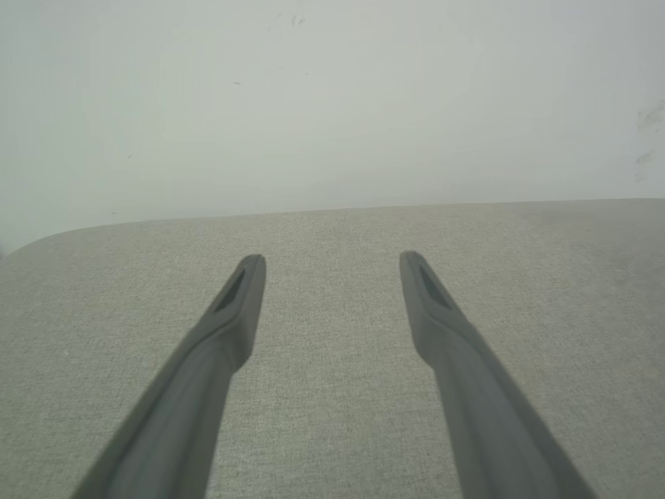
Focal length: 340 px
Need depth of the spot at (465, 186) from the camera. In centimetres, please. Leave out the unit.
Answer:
69.9
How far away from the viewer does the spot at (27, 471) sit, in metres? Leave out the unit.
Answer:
0.195
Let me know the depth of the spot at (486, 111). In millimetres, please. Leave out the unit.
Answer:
623
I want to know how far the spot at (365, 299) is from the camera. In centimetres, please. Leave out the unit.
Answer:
31.2
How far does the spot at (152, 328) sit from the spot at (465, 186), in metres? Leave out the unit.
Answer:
0.627
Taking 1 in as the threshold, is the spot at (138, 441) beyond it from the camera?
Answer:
Yes
